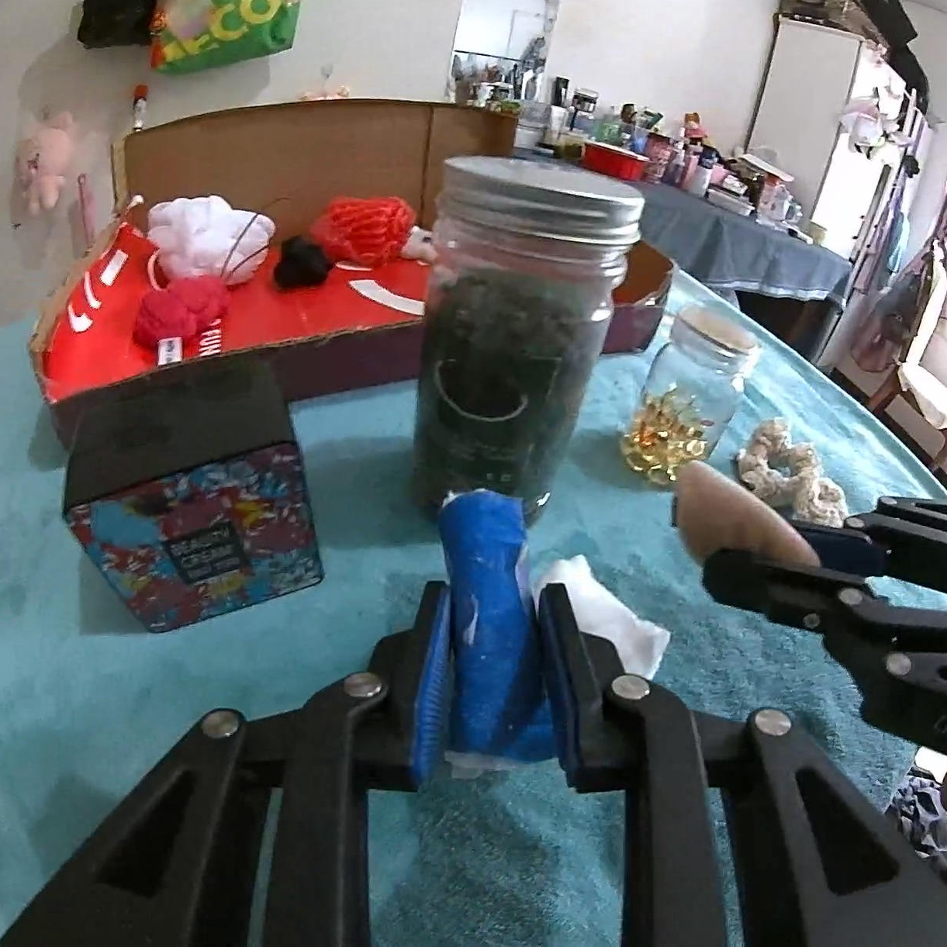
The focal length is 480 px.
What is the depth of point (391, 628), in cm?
14.7
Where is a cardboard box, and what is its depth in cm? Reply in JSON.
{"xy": [284, 160], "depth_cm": 31.7}
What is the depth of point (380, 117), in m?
0.327
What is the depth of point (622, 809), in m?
0.112
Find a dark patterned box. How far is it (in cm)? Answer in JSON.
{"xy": [184, 496], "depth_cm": 10.0}
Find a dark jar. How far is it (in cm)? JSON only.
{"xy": [533, 241], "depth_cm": 10.3}
